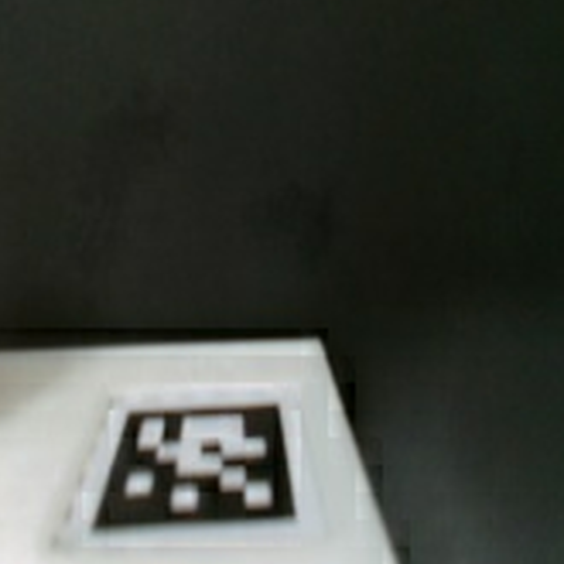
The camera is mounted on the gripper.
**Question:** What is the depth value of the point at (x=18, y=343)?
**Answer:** Around 3.6 inches.

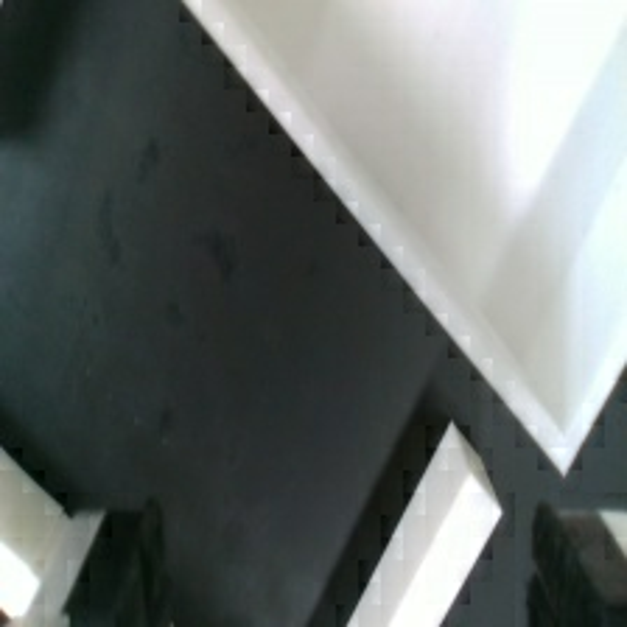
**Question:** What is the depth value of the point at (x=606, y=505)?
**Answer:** Around 9.6 inches.

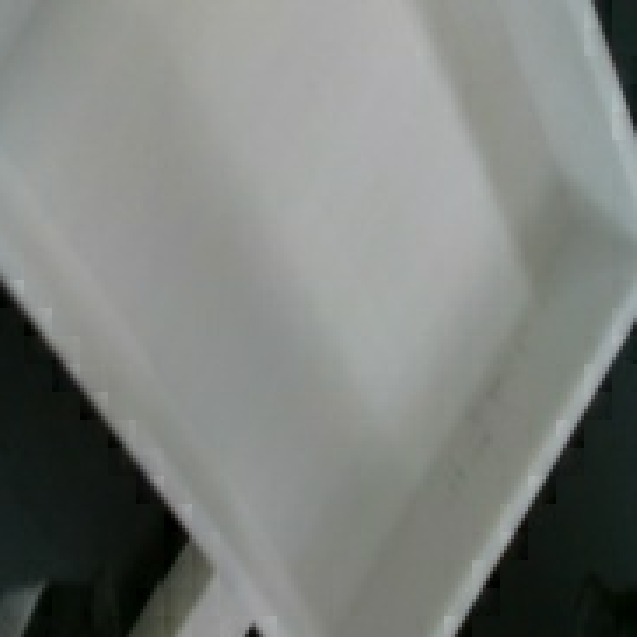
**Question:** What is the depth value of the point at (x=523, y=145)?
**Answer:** Around 5.8 inches.

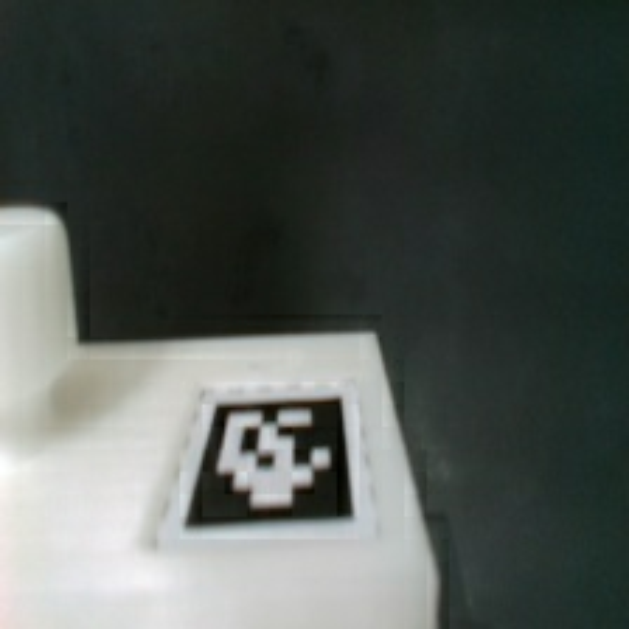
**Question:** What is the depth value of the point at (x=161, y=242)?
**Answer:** Around 5.2 inches.

